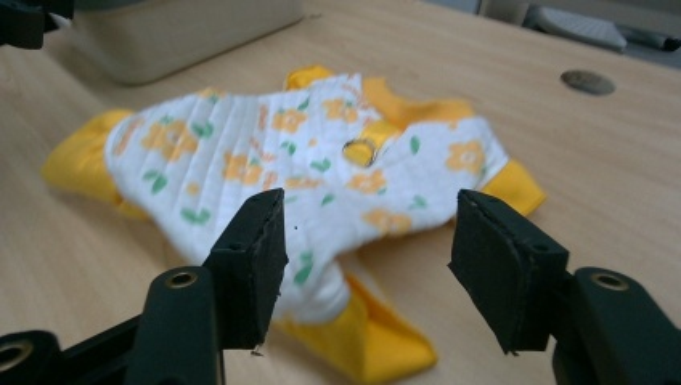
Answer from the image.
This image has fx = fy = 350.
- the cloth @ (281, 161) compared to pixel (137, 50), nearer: The cloth @ (281, 161).
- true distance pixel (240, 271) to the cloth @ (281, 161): 172 mm.
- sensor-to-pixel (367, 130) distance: 260 mm.
